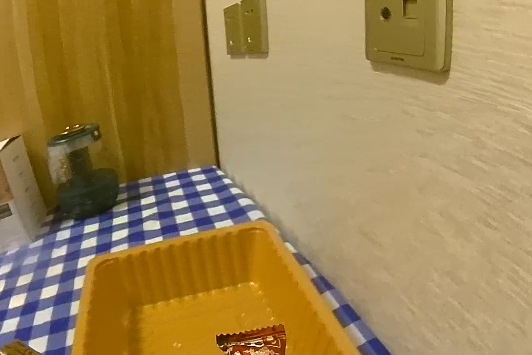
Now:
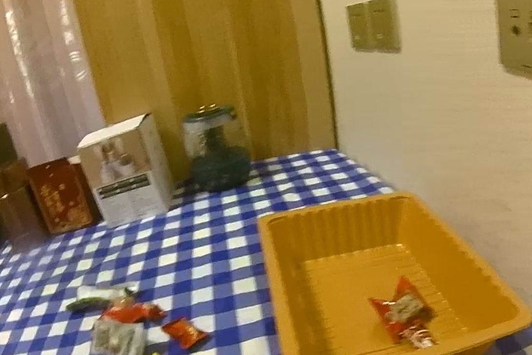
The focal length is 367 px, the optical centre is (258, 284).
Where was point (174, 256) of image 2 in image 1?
[24, 296]
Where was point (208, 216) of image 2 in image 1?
[66, 248]
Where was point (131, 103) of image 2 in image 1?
[4, 124]
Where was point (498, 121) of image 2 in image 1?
[365, 132]
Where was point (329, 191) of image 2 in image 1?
[194, 217]
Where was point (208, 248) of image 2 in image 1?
[56, 288]
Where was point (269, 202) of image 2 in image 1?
[128, 231]
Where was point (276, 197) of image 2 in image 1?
[136, 225]
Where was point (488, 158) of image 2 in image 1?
[354, 180]
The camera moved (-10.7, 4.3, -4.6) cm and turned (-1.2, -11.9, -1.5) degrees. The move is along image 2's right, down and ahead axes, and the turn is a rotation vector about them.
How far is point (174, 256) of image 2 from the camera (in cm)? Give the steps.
Same point in image 1: (24, 296)
Lens distortion: too large to triangulate
Estimated depth ≈ 55.2 cm
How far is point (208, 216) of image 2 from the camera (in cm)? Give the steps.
Same point in image 1: (66, 248)
Lens distortion: too large to triangulate
Estimated depth ≈ 63.9 cm
